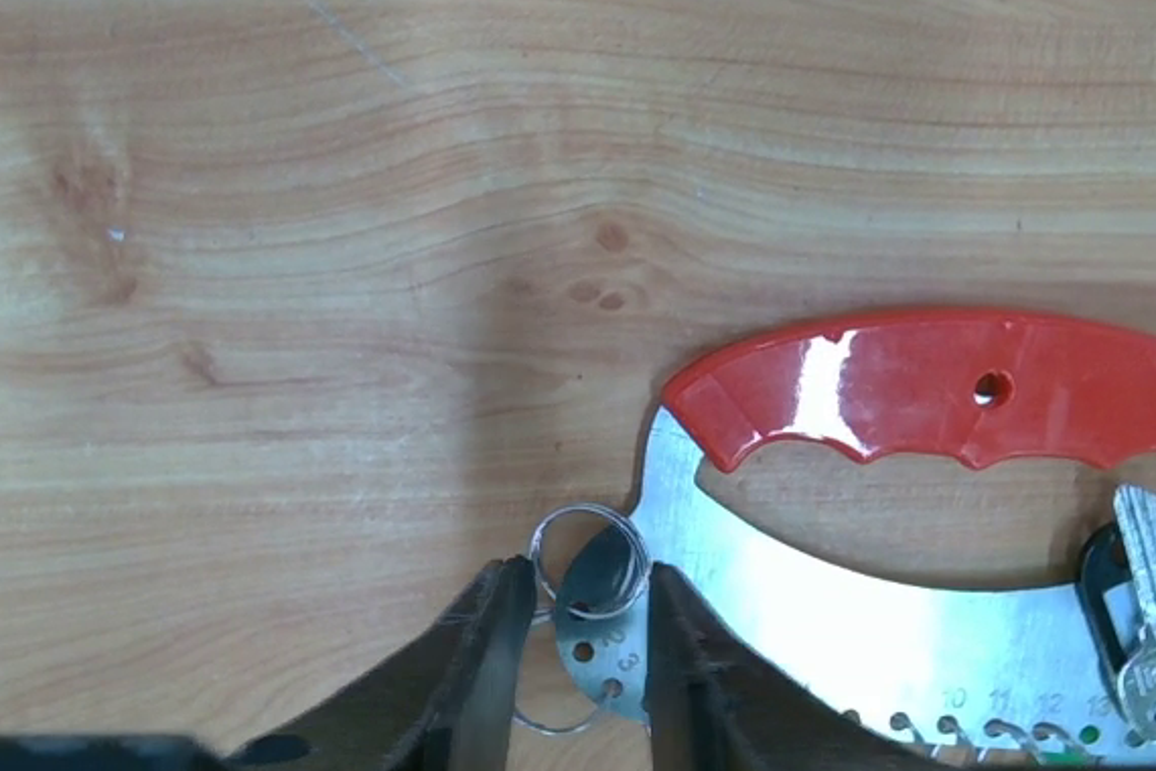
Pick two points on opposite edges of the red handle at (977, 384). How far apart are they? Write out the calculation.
Physical span: about 3.0 cm
Edges: (974, 466), (980, 308)
Apparent span = sqrt((980 - 974)^2 + (466 - 308)^2) = 158 px
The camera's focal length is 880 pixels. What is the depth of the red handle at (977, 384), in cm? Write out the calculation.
Depth = focal length * physical span / apparent span = 880 * 3.0 / 158 = 16.7 cm
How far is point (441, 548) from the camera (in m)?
0.17
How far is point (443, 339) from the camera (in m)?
0.16
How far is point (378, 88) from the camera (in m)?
0.15
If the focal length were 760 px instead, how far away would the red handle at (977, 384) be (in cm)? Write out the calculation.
Depth = focal length * physical span / apparent span = 760 * 3.0 / 158 = 14.4 cm
